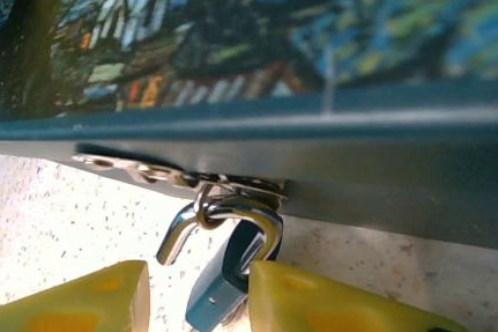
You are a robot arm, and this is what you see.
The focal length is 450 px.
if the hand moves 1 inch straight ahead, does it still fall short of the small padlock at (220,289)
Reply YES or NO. NO
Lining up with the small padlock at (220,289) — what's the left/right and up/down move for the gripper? right 0.2 inches, then down 0.5 inches
